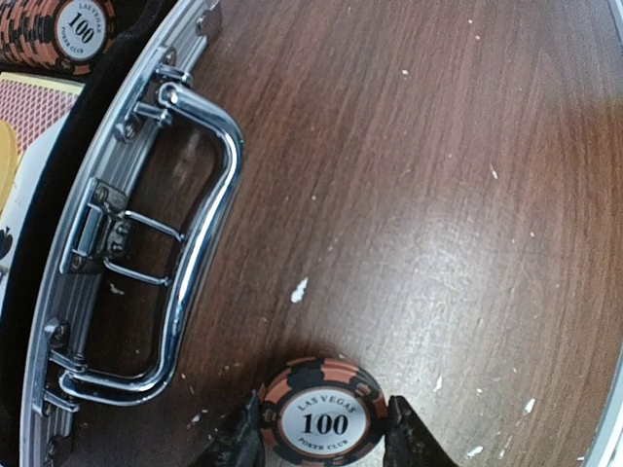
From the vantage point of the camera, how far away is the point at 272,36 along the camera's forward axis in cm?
12.2

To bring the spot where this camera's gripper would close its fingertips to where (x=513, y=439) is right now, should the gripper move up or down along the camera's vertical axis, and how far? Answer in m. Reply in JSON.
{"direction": "down", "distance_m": 0.037}

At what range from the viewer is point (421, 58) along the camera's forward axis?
12.8cm

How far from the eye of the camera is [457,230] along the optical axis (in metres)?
0.120

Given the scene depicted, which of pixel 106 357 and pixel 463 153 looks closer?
pixel 106 357

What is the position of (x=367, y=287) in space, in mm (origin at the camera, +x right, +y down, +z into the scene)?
(17, 16, 114)

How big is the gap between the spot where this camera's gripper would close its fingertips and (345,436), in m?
0.010

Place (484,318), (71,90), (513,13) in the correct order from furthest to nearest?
(513,13) → (484,318) → (71,90)

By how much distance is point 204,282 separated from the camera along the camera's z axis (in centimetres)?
10.7

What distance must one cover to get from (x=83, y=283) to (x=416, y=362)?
120mm

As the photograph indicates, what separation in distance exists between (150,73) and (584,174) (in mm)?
200

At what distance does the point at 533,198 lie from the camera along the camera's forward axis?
0.415 ft

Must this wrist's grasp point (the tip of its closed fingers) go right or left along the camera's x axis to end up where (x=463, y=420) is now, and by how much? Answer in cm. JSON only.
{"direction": "right", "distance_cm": 5.8}

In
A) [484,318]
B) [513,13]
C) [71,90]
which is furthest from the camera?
[513,13]

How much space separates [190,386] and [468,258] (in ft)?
0.377

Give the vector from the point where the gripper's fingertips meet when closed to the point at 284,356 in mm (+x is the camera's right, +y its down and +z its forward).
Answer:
(-13, -14, 15)

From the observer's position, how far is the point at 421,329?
0.114 m

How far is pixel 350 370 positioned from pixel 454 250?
2.45 inches

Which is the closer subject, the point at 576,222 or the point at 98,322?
the point at 98,322

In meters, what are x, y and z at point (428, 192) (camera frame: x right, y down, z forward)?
(0.042, -0.019, 0.121)

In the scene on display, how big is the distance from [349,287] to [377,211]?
0.029 meters

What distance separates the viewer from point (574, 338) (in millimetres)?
122

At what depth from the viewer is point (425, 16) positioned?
0.435 feet

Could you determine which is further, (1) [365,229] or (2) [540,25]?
(2) [540,25]

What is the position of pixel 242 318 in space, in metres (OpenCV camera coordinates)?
(-0.026, 0.026, 0.108)

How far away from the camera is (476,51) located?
133 millimetres

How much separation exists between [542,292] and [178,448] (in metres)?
0.164
